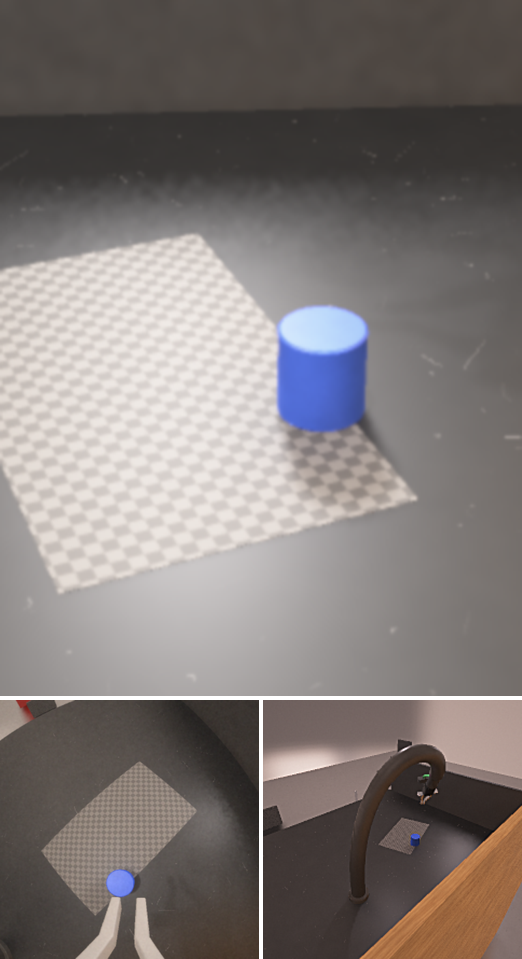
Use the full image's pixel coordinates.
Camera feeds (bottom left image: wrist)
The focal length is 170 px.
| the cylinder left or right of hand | Left |
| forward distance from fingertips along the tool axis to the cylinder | 17 cm |
